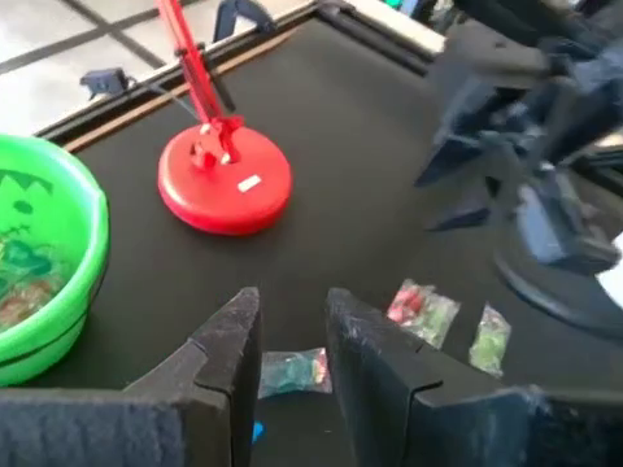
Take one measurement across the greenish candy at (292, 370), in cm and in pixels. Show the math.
Real span: about 3.3 cm
Endpoints: (291, 352), (295, 391)
Span in the image = sqrt((295 - 291)^2 + (391 - 352)^2) = 39 px
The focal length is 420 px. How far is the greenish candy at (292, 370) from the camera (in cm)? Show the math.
Distance = focal length * real span / span in the image = 420 * 3.3 / 39 = 35.5 cm
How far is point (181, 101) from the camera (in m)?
0.547
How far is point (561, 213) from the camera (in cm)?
21.4
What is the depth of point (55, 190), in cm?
30.6
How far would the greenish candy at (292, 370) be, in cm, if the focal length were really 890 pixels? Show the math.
Distance = focal length * real span / span in the image = 890 * 3.3 / 39 = 75.3 cm
